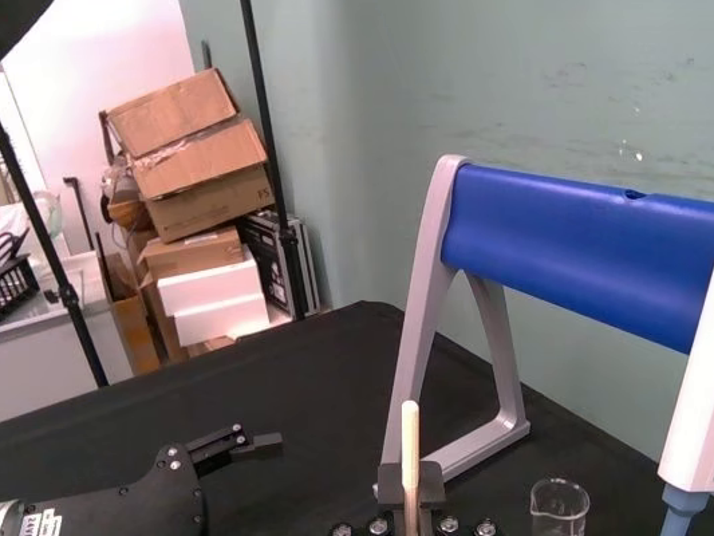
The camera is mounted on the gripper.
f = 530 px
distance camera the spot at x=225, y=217 That's 178.6 centimetres.
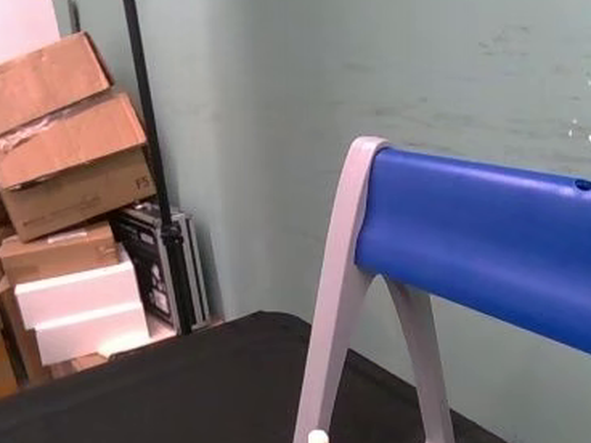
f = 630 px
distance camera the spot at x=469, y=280 That's 31.1 centimetres.
